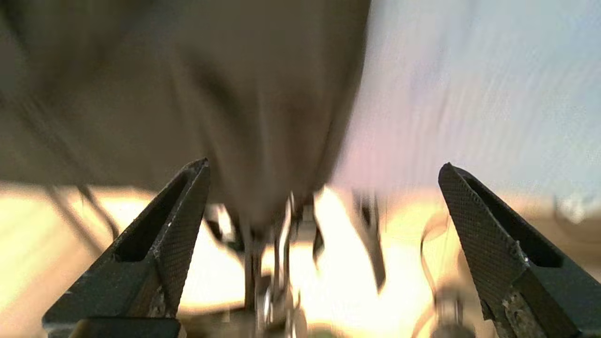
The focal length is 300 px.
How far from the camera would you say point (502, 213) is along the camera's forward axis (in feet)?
0.265

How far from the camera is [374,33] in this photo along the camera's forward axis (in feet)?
0.528

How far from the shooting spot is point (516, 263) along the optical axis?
0.069 meters

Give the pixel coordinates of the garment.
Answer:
(211, 94)

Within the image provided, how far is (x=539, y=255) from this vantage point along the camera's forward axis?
0.072 meters

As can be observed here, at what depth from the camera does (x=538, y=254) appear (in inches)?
2.83

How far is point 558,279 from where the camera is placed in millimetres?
63
